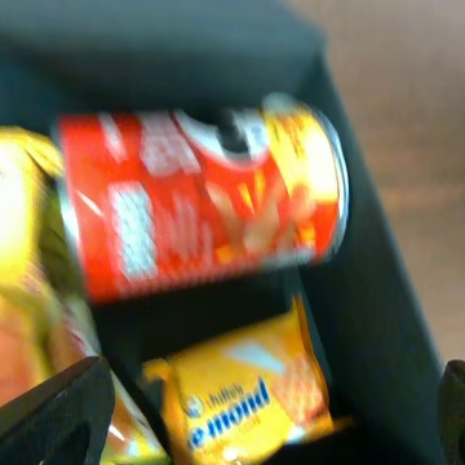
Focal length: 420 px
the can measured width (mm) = 62
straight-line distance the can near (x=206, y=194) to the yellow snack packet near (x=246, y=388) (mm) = 76
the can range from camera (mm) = 142
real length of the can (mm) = 101
